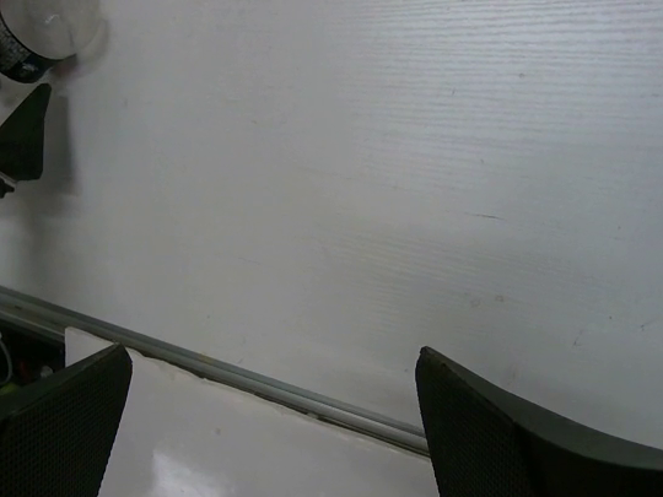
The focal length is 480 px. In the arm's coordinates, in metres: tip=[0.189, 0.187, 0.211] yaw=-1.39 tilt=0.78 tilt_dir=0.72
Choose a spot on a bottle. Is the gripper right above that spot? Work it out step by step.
Bottle: at (37, 33)
Where the gripper would land: (420, 265)
Error right in the picture ≈ -0.294 m
Error up in the picture ≈ 0.166 m
Picture right, in the arm's axes = (cos(yaw), sin(yaw)) = (cos(-1.39), sin(-1.39)) = (0.180, -0.984)
Picture up, in the arm's axes = (-sin(yaw), cos(yaw)) = (0.984, 0.180)
Move = error right * picture right + error up * picture up = -0.294 * (0.180, -0.984) + 0.166 * (0.984, 0.180) = (0.110, 0.319) m
New position = tip + move = (0.189, 0.187) + (0.110, 0.319) = (0.299, 0.506) m
Length of the move = sqrt(0.110^2 + 0.319^2) = 0.337 m
Lined up (within 0.02 m)? 0.337 >= 0.02, so no
